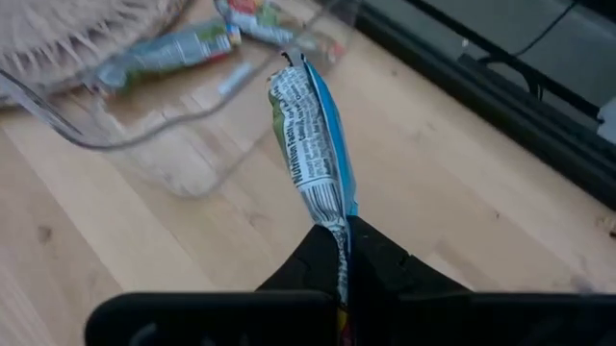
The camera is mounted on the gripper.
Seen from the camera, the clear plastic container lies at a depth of 10 inches.
